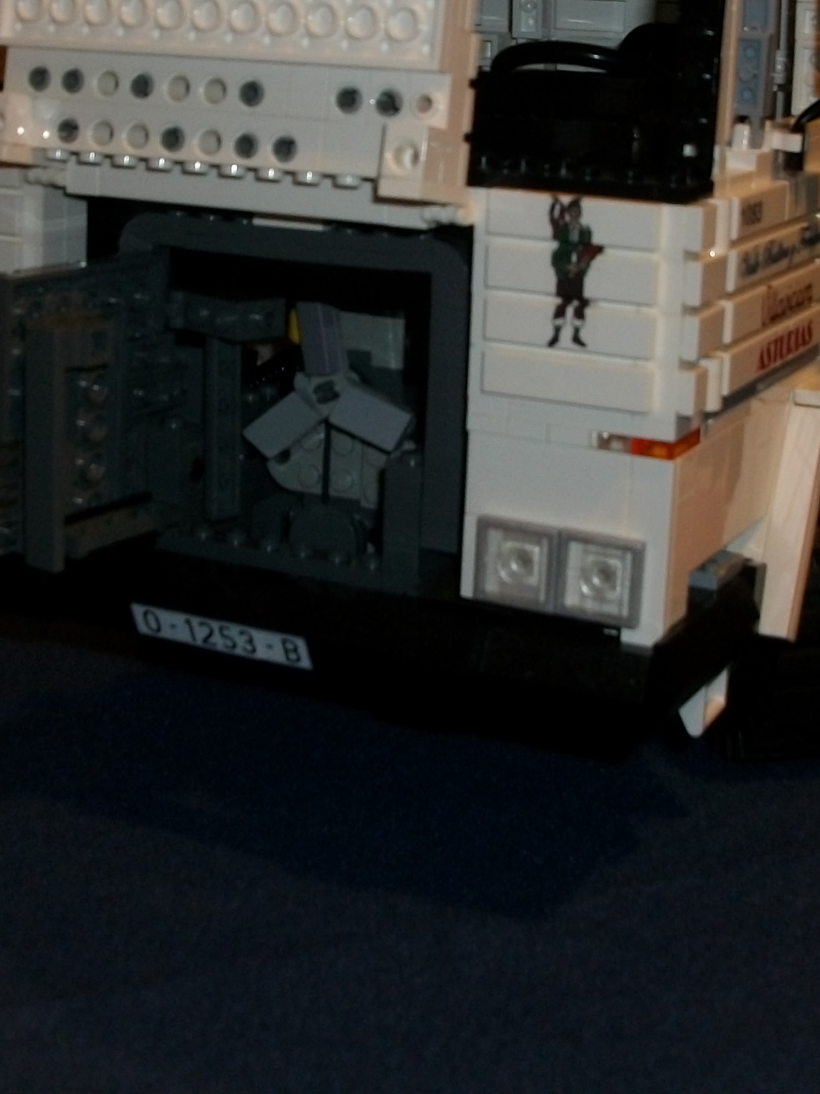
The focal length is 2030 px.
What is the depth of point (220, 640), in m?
0.402
